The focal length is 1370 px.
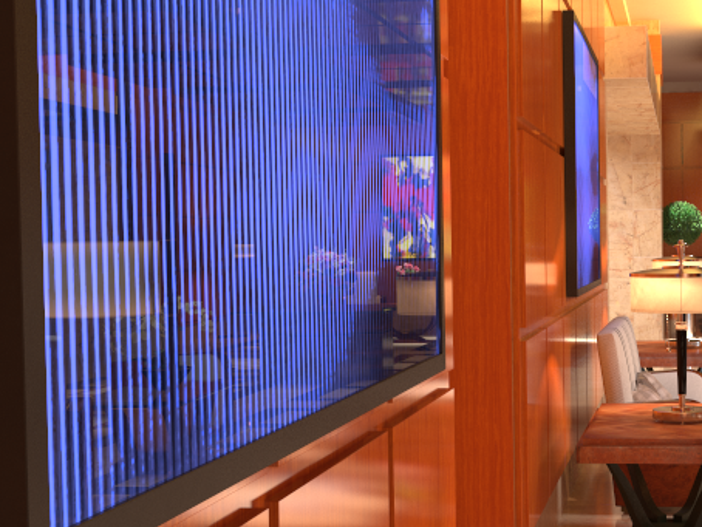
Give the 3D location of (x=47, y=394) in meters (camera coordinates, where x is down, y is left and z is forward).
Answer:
(0.11, 0.26, 1.22)

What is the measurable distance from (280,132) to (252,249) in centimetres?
21

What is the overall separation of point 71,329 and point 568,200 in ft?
18.9

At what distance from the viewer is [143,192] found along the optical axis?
56.6 inches

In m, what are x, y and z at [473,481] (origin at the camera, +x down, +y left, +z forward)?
(0.82, -0.46, 5.14)

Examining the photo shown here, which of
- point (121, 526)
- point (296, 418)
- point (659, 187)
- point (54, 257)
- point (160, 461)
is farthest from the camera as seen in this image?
point (659, 187)

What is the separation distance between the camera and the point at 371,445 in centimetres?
264

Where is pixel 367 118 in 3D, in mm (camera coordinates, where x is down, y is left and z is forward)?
(-254, -30, 2414)

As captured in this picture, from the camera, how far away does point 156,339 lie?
1.47 metres

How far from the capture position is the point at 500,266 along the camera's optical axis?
5.10 m

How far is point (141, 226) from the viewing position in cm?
143

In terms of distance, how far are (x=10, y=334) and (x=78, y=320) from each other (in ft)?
0.39

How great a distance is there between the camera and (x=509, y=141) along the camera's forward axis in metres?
5.11

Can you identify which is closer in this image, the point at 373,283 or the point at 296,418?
the point at 296,418

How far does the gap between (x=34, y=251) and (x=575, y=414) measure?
6432 millimetres

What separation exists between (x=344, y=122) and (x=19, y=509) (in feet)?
3.92

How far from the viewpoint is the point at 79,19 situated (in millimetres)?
1300

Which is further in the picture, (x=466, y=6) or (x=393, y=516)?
(x=466, y=6)

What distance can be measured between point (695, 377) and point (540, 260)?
316 cm

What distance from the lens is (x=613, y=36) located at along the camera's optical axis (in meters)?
11.0

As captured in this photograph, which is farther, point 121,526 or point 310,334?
point 310,334

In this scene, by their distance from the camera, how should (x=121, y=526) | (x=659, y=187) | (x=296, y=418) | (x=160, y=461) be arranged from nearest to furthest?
(x=121, y=526) < (x=160, y=461) < (x=296, y=418) < (x=659, y=187)

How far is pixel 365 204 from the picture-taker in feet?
7.85
